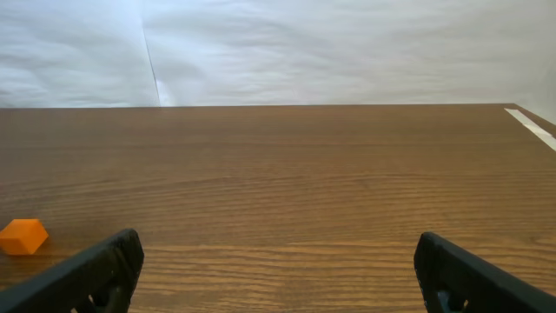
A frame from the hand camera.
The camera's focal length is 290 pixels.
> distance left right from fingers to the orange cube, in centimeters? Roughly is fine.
26 left
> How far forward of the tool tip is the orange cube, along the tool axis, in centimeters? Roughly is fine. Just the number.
14
